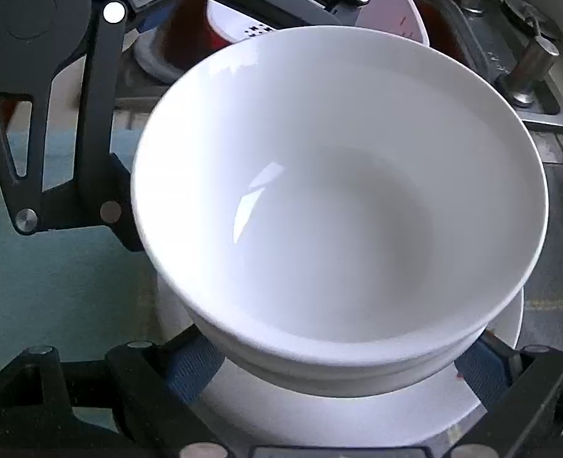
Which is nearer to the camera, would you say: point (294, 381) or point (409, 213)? point (294, 381)
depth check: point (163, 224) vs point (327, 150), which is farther point (327, 150)
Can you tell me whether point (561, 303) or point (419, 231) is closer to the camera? point (419, 231)
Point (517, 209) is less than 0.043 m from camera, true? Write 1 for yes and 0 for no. 0
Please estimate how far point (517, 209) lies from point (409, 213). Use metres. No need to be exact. about 0.04 m
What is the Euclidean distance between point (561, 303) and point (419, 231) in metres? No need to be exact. about 0.19 m
